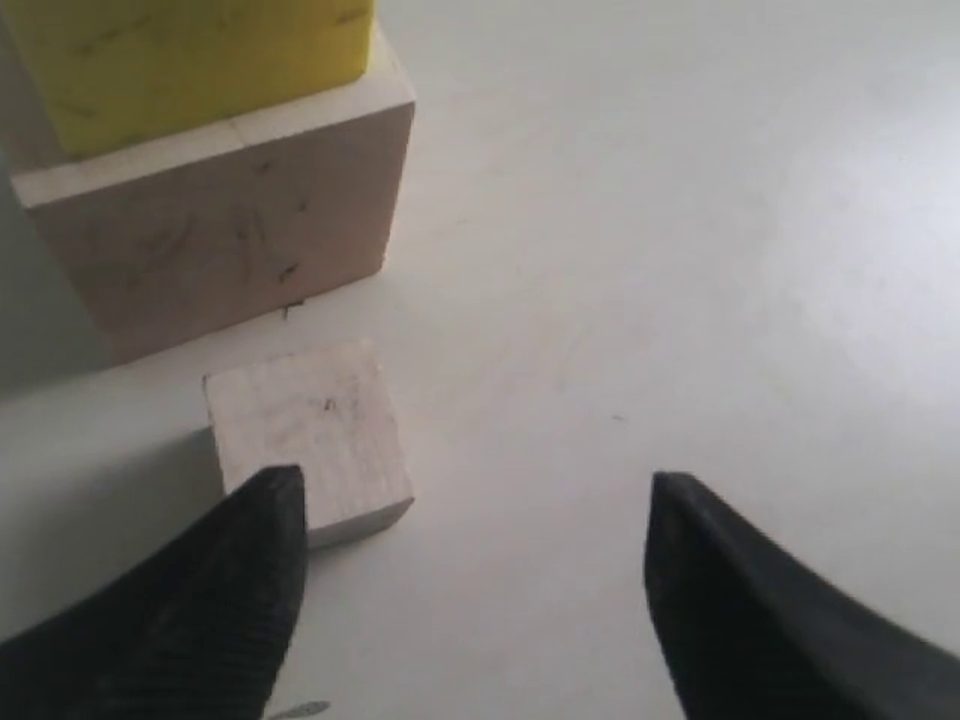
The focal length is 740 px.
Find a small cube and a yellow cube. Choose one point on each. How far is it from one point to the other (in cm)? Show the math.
Small cube: pixel (315, 411), depth ≈ 16.5 cm
Yellow cube: pixel (128, 71), depth ≈ 12.4 cm
Difference across the image ≈ 6.5 cm
Depth difference = 16.5 - 12.4 = 4.1 cm
Straight-line distance = sqrt(difference across the image^2 + depth difference^2) = sqrt(6.5^2 + 4.1^2) = 7.7 cm
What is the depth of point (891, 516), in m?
0.228
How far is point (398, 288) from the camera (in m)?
0.227
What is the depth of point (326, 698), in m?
0.177
